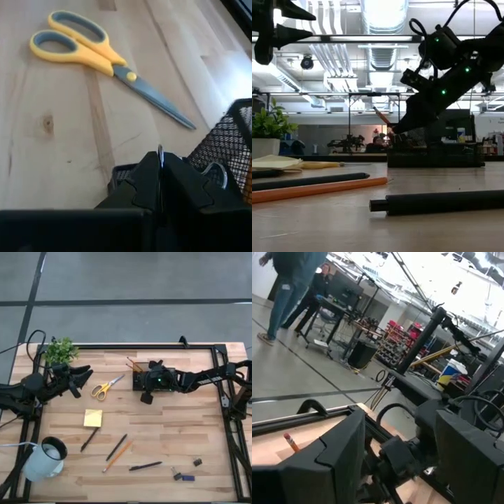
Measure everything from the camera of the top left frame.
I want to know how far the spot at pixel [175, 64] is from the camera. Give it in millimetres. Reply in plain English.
Seen from the camera, the spot at pixel [175, 64] lies at a depth of 259 millimetres.
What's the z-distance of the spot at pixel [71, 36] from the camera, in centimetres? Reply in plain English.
The spot at pixel [71, 36] has a depth from the camera of 24.3 centimetres.
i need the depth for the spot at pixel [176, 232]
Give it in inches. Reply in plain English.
Looking through the camera, the spot at pixel [176, 232] is about 3.2 inches away.
